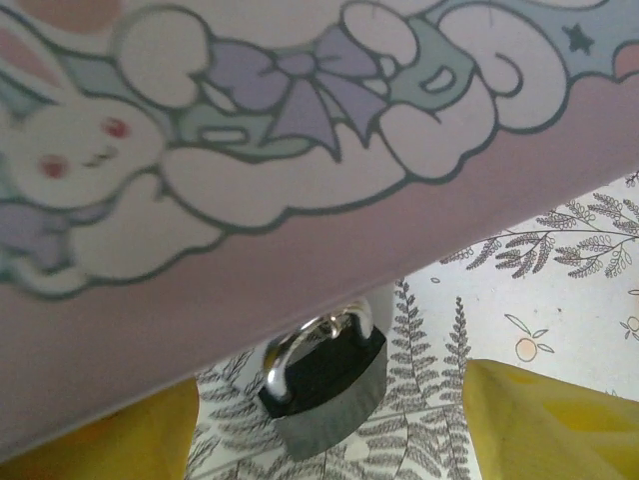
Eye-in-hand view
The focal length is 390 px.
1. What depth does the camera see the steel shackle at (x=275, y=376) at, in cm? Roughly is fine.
10 centimeters.
